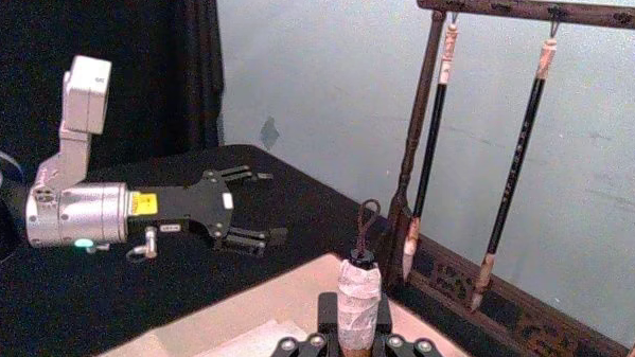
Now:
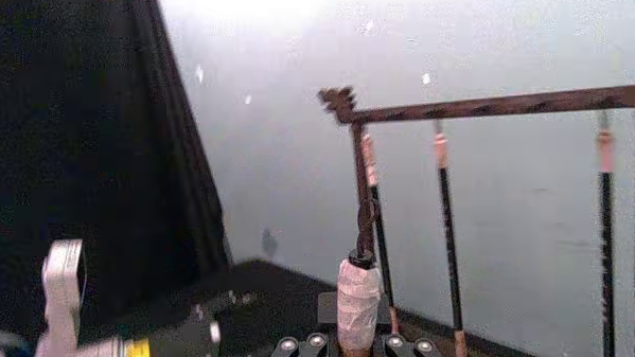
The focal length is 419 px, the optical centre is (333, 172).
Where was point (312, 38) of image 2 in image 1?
out of view
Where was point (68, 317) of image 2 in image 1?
[84, 142]
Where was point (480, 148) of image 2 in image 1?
[547, 79]
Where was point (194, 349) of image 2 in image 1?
[204, 213]
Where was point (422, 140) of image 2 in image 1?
[482, 56]
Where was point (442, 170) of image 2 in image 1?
[541, 81]
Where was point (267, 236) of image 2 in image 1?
[269, 125]
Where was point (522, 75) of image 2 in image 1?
[630, 5]
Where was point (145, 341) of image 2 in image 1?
[153, 193]
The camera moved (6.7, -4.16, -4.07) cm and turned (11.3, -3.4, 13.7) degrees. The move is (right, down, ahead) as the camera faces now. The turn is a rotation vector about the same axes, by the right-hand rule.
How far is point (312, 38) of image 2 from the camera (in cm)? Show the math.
Same point in image 1: out of view, so can't triangulate
Depth by eye ≈ 66.8 cm
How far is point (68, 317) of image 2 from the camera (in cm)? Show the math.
Same point in image 1: (84, 142)
Lens distortion: small
Without the rotation = (84, 142) rotated by (-11.3, 3.4, -13.7) degrees = (122, 280)
Shift in x = 122 − 68 = 54 px
Pixels from centre = 122 − 333 = -211 px
Depth = (focal length × move right − pixels from centre × move ahead) ÷ shift = (419 × 6.7 − (-211) × (-4.07)) ÷ 54 = (2807.3 − 858.77) ÷ 54 = 1948.53 ÷ 54 = 36.1 cm
